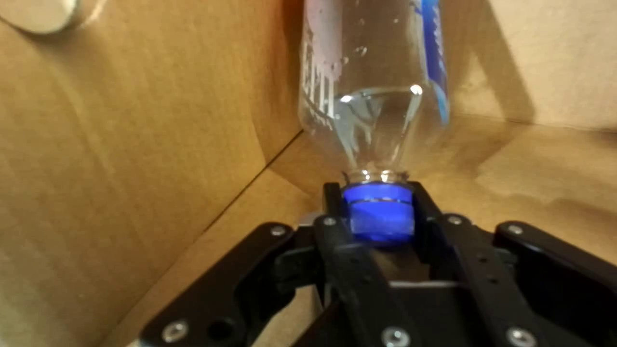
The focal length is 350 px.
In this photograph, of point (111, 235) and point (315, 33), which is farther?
point (315, 33)

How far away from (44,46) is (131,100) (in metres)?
0.028

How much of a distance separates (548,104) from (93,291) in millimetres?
272

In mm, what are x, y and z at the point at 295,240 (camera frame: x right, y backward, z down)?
(-5, -121, 23)

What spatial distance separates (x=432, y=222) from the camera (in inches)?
5.24

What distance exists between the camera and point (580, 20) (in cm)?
20.6

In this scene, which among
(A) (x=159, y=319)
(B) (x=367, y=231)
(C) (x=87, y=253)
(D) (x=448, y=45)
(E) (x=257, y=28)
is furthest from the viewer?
(D) (x=448, y=45)

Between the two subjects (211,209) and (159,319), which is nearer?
(159,319)

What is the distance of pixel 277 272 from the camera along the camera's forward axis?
0.114 meters

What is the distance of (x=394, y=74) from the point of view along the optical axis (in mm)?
146

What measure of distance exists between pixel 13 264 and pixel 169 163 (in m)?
0.056

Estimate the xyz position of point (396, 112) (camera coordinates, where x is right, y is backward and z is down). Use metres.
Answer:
(0.036, -0.148, -0.026)

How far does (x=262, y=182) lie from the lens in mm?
190

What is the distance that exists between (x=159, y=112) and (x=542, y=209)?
17.0 centimetres

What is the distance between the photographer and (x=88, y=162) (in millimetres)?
105

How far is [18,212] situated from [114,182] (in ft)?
0.089

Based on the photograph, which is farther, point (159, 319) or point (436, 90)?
point (436, 90)

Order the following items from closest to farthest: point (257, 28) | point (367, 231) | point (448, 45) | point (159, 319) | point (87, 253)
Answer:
point (159, 319) < point (87, 253) < point (367, 231) < point (257, 28) < point (448, 45)

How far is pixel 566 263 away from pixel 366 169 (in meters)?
0.078

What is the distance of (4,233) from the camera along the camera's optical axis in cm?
8.8

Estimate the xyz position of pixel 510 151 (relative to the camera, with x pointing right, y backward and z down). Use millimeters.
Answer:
(118, -209, -13)

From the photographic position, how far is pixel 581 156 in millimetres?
200

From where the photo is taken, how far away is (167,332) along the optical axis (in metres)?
0.079
